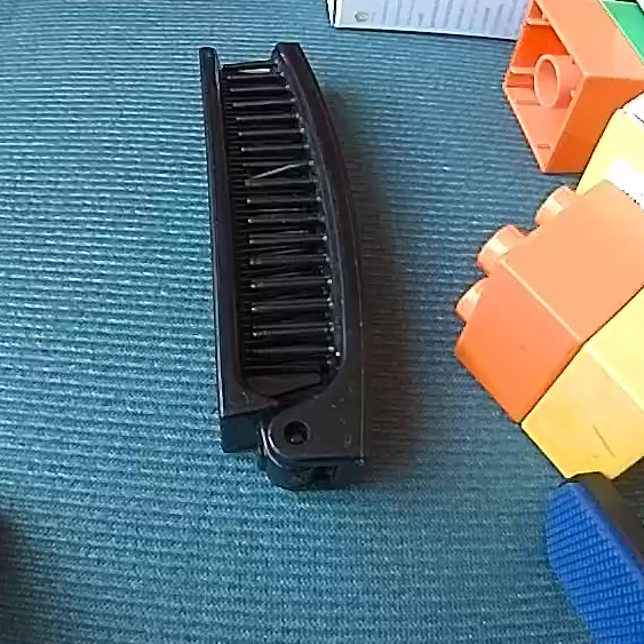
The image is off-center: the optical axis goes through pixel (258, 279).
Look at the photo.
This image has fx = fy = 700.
Report x, y, z in meters for the black folding comb, relative to the camera, with axes x right, y down, z forward.
Answer: (0.005, -0.004, 0.120)
